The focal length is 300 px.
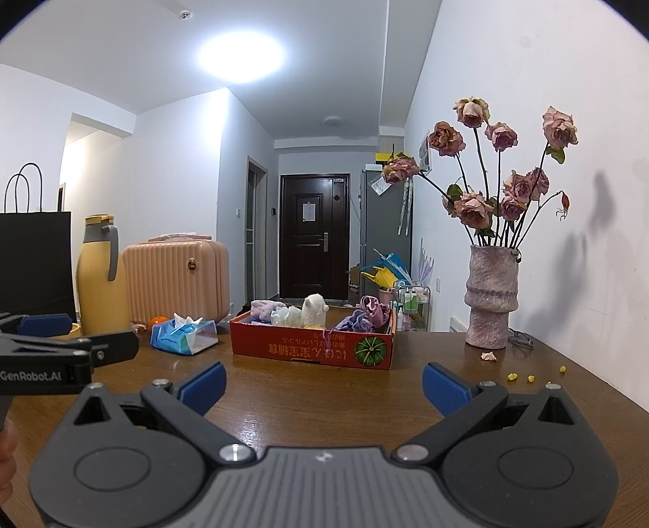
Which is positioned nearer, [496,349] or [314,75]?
[496,349]

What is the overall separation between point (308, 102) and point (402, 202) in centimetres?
169.5

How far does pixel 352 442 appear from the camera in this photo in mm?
331

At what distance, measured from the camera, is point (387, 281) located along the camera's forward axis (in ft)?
8.93

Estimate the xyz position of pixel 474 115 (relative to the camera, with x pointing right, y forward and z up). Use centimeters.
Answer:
(29.3, 46.5, 34.9)

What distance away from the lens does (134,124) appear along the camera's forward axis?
2.78 meters

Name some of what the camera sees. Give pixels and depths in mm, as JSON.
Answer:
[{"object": "blue tissue pack", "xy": [185, 335], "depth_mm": 577}, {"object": "shallow red cardboard box", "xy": [312, 345], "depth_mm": 561}, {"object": "lilac cloth", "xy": [266, 309], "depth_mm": 635}, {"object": "white plush sheep", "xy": [314, 311], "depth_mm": 608}]

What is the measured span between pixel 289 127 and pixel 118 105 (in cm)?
247.9

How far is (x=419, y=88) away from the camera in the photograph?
7.307 ft

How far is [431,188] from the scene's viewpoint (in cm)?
212.6

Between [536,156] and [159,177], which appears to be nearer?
[536,156]

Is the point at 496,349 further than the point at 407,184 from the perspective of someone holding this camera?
No

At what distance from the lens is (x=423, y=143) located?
2.26m

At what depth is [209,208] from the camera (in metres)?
2.82

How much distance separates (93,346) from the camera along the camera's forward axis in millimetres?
133

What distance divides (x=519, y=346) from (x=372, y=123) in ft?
13.03

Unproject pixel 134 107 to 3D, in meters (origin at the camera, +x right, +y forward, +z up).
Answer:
(-2.313, 2.598, 2.255)

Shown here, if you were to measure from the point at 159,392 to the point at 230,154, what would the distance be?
347.2 cm
